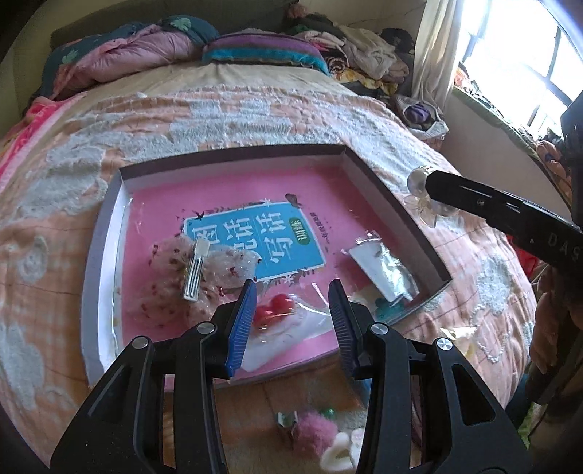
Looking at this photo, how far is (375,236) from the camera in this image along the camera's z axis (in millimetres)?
233

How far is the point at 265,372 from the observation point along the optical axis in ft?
0.357

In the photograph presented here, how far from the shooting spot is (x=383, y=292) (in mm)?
179

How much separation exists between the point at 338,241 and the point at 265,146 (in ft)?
0.465

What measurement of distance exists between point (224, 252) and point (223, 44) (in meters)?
1.049

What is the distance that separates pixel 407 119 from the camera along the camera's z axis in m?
1.158

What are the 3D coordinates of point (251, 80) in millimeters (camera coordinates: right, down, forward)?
(-126, -487, 593)

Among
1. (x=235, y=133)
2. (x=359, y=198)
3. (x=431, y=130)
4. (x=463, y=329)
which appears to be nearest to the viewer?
(x=463, y=329)

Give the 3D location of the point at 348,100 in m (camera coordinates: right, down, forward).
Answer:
(0.170, -0.387, 0.561)

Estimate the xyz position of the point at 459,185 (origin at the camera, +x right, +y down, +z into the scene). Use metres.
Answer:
(0.096, -0.027, 0.099)

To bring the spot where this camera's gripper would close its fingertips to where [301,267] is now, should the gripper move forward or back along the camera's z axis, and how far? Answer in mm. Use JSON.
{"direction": "forward", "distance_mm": 66}

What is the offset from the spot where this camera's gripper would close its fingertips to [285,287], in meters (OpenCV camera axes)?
(-0.004, 0.011, 0.051)

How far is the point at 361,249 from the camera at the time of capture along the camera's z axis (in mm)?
210

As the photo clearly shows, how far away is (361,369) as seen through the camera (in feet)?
0.204

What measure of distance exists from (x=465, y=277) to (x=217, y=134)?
0.421m

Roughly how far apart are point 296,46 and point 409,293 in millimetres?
1143

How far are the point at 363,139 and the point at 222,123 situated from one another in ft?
0.905

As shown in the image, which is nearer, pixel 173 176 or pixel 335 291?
pixel 335 291

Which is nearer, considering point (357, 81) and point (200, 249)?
point (200, 249)

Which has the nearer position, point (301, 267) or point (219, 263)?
point (219, 263)

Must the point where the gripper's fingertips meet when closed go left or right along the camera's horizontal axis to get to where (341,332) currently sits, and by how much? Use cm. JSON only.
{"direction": "right", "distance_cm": 2.1}

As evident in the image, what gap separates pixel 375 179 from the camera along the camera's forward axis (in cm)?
25.6

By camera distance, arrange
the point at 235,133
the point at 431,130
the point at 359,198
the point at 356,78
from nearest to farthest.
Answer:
the point at 359,198, the point at 235,133, the point at 431,130, the point at 356,78

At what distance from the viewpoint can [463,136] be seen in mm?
1168

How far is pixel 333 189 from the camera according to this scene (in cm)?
27.5

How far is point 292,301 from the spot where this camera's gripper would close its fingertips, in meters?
0.025

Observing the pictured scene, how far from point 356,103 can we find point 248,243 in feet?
1.904
